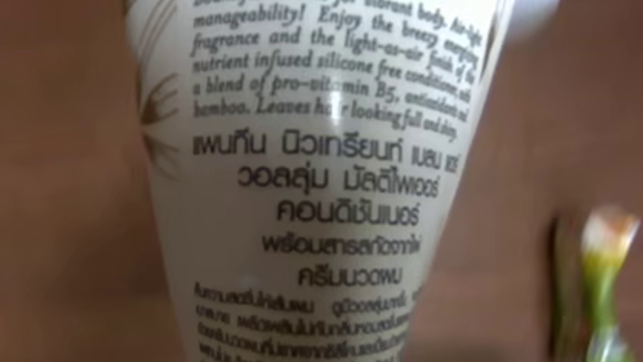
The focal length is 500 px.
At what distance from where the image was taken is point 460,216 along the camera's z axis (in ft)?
1.439

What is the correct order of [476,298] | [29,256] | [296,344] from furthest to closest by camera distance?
[476,298], [29,256], [296,344]

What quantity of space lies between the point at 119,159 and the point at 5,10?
157mm

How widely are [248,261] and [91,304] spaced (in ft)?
1.257

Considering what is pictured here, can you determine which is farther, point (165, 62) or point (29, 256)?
point (29, 256)

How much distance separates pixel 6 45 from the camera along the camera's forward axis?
15.51 inches

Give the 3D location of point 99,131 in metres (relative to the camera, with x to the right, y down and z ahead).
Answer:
(-0.184, -0.041, 0.400)

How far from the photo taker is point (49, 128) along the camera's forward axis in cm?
39.5

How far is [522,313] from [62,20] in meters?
0.462

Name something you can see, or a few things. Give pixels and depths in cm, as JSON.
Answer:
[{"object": "white conditioner tube", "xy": [311, 153], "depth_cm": 6.5}]

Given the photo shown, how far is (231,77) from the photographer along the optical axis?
65 mm

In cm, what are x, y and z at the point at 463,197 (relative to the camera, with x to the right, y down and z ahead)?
(12.1, 1.5, 44.1)

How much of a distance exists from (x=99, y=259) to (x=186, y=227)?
370 mm

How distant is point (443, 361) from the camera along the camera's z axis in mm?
430

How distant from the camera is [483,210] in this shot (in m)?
0.442

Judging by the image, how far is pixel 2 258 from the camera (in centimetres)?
38.3

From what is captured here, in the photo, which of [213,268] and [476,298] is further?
[476,298]

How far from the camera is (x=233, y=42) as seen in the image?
0.065 m
